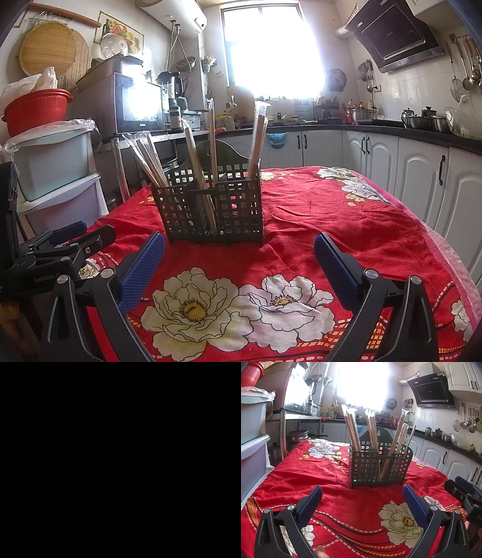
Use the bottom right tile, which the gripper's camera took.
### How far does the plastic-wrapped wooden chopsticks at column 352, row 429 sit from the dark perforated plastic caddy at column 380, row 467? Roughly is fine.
About 13 cm, straight-line.

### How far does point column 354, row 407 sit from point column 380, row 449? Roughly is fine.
About 202 cm, straight-line.

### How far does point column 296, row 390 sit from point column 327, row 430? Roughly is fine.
About 109 cm, straight-line.

